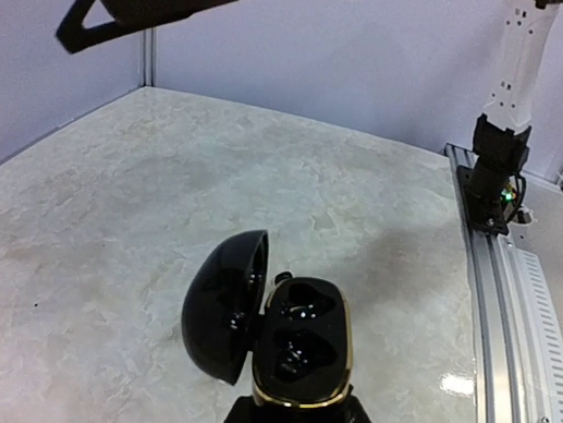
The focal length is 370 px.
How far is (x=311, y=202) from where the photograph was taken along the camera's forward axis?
1.619 feet

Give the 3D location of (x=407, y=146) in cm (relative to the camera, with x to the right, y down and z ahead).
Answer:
(24.8, -12.9, 69.5)

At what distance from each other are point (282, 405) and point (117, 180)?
18.96 inches

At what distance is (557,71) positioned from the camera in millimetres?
570

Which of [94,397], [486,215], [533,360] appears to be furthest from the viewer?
[486,215]

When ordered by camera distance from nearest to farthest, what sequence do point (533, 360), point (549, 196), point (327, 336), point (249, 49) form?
1. point (327, 336)
2. point (533, 360)
3. point (549, 196)
4. point (249, 49)

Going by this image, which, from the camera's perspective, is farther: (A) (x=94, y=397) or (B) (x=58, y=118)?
(B) (x=58, y=118)

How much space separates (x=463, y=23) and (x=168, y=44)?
0.67m

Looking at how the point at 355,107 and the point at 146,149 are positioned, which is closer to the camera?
the point at 146,149

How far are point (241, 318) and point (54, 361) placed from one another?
27.4cm

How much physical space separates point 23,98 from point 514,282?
81.4 centimetres

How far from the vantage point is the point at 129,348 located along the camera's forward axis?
283mm

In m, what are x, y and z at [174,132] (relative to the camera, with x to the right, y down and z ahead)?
(-0.186, -0.138, 0.621)

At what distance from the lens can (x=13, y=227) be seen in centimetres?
37.7

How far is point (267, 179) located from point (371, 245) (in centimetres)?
18.2

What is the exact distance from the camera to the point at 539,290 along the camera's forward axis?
1.293 feet

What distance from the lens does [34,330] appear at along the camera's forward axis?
0.28 meters

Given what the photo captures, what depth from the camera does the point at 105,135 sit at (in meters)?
0.59

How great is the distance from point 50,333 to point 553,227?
0.73 meters

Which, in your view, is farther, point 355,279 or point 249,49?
point 249,49

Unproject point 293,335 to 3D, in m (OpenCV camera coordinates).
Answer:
(0.003, 0.029, 0.083)

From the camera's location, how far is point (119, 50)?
738mm

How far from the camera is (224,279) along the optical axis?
0.09m
